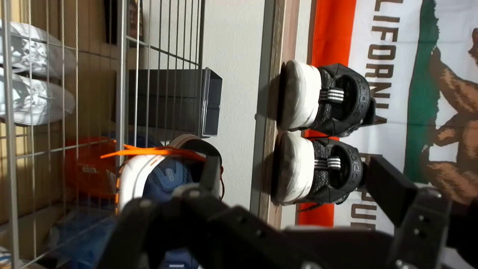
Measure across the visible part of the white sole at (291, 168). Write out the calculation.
True size ≈ 4.0 cm
Edges: (278, 168), (313, 170)
Size in pixels = √((313 − 278)² + (170 − 168)²) = 35 px
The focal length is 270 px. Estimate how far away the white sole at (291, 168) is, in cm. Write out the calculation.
Depth = focal length × true size / size in pixels = 270 × 4.0 / 35 = 30.9 cm
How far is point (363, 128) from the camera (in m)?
0.88
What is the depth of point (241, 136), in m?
1.02
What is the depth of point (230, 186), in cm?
105.7
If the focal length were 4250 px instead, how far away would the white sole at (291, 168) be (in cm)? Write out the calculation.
Depth = focal length × true size / size in pixels = 4250 × 4.0 / 35 = 485.7 cm
